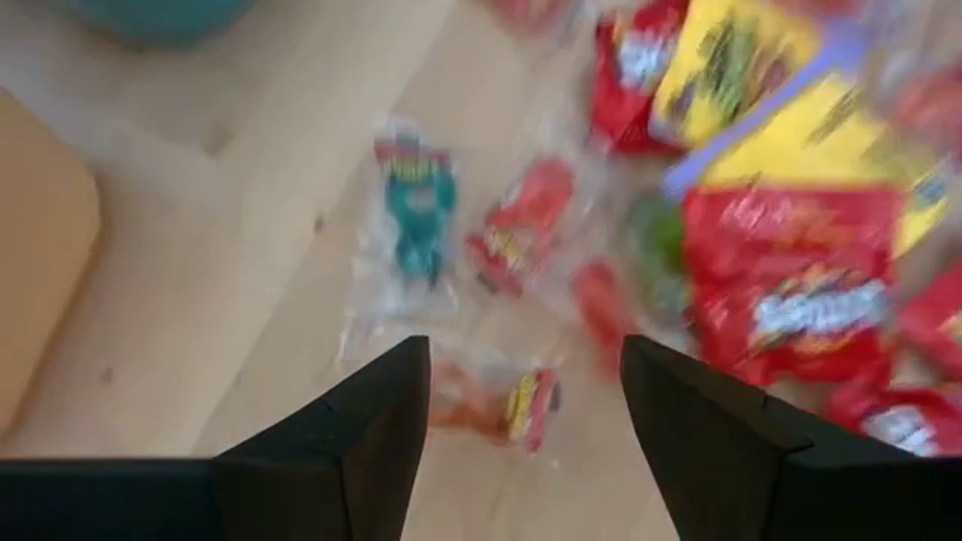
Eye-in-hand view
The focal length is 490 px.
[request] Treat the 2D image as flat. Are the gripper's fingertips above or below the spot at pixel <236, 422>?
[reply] Above
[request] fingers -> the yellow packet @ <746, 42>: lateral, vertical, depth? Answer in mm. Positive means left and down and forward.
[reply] -88, -76, 105
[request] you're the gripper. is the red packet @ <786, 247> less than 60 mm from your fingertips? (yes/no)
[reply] No
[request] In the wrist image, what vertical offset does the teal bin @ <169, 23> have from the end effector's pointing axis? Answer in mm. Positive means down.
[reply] -81
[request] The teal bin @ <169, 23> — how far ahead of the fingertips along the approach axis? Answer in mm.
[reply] 92
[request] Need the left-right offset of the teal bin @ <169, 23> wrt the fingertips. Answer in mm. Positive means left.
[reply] 121
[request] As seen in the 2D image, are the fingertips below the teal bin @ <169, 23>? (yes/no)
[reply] Yes
